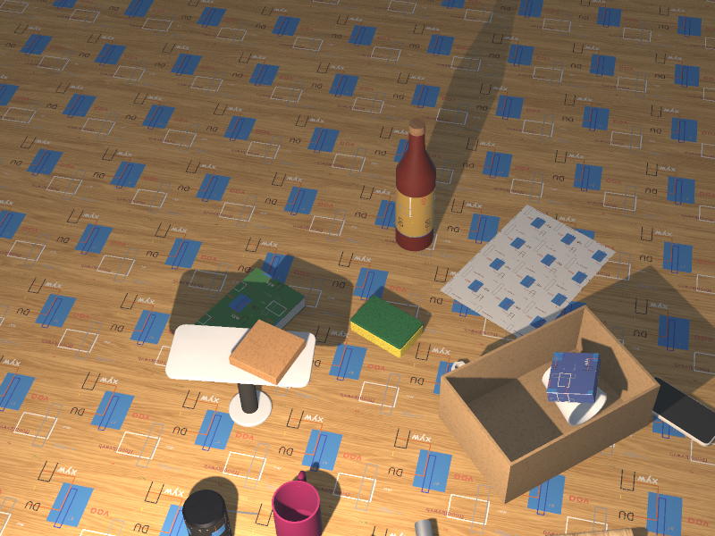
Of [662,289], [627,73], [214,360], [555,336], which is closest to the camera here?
[214,360]

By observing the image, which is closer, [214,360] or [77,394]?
[214,360]

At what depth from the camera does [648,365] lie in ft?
6.452

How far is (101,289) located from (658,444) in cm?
107.3

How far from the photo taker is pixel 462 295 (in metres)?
2.085

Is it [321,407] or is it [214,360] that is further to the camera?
[321,407]

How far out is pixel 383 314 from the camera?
2.016 meters

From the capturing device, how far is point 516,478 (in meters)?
1.742

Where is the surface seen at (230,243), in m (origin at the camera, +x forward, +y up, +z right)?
(2.187, 0.049, -0.256)

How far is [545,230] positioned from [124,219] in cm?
85.8

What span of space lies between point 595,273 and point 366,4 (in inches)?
39.26

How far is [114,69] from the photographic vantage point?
8.411 feet

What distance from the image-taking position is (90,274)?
214.0cm

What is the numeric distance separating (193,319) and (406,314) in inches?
15.85

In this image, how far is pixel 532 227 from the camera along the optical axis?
2.198 m

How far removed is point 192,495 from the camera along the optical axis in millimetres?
1674

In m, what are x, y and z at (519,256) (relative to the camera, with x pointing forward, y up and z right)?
(2.147, 0.022, 0.320)
